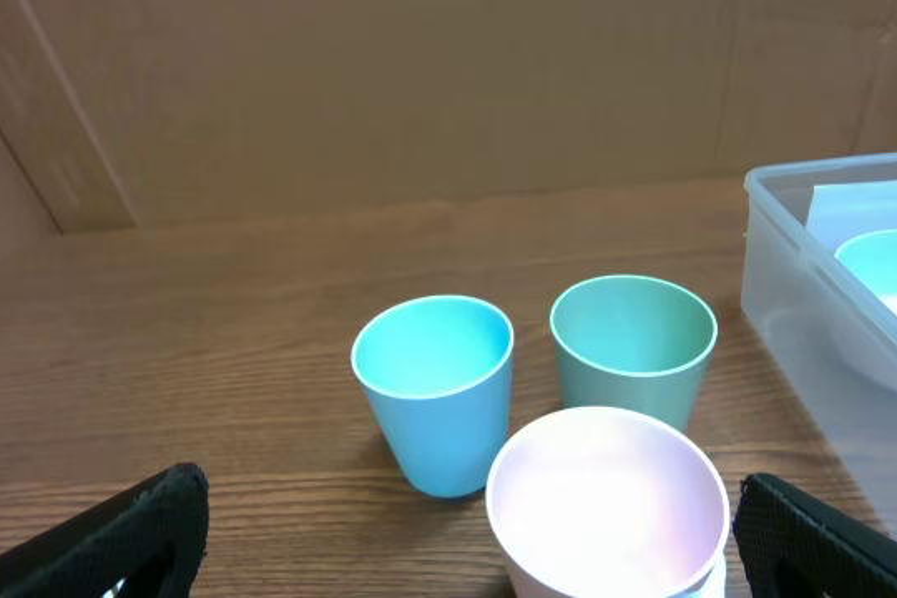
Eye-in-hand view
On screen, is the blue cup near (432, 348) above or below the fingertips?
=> above
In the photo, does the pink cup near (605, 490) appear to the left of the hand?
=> no
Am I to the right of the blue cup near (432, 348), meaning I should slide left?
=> yes
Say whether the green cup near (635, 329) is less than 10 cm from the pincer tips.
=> no
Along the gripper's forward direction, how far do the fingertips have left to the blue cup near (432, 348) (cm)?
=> 17.9 cm
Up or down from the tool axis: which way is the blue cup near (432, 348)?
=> down
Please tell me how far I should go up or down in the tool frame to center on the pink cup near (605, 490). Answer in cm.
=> 9.4 cm down
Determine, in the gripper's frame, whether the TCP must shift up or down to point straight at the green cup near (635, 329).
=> down
